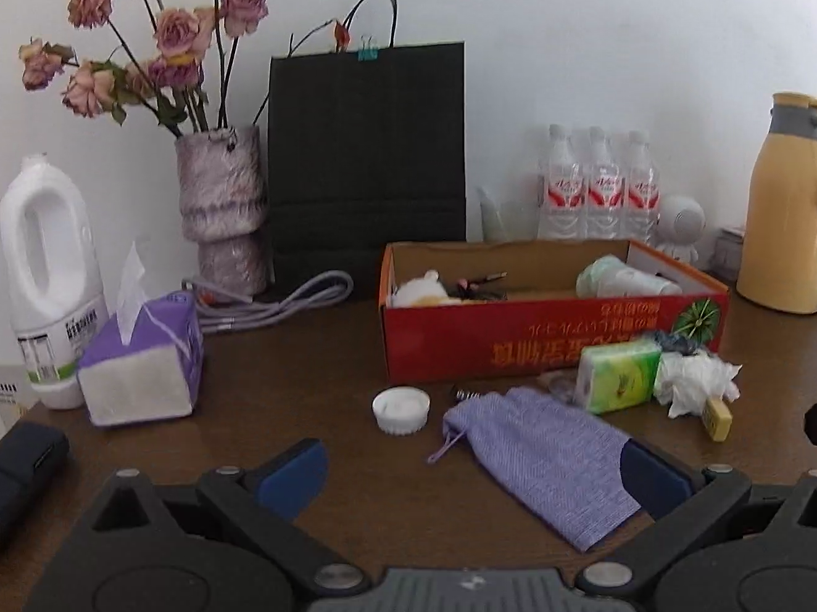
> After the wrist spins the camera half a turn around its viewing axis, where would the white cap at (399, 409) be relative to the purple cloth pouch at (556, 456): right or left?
right
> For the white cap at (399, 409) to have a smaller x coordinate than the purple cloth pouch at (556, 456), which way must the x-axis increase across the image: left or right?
right
